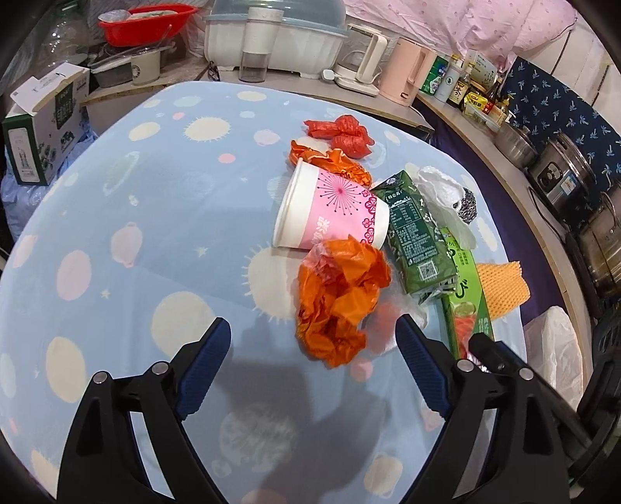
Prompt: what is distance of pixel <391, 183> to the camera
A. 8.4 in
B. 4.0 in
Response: A

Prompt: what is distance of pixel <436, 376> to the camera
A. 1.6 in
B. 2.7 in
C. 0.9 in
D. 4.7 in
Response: B

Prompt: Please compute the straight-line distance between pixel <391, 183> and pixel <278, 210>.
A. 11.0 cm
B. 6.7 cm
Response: A

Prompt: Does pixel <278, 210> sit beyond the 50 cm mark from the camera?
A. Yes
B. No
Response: B

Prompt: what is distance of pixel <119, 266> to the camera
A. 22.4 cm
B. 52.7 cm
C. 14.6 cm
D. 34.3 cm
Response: C

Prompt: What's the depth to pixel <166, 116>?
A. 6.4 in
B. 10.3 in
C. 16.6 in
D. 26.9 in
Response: B

